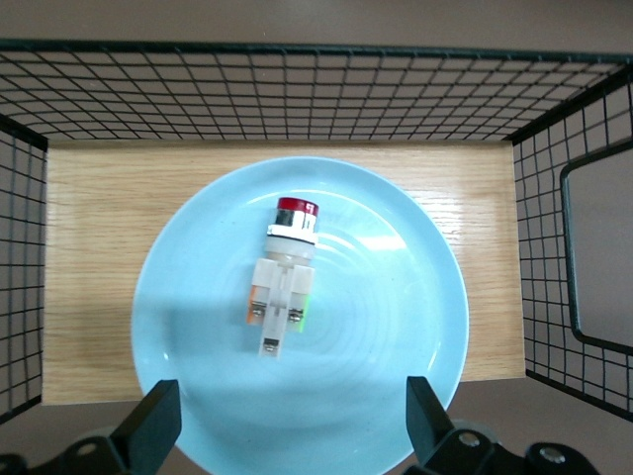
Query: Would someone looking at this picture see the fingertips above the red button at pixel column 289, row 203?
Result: no
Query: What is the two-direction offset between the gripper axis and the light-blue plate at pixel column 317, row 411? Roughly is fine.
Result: right: 9 millimeters and down: 43 millimeters
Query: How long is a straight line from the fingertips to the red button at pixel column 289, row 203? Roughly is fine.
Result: 95 millimeters
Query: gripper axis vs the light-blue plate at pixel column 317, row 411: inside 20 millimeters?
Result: no
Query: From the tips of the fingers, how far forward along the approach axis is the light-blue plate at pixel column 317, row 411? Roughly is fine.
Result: 58 millimeters
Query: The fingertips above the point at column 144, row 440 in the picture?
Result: yes
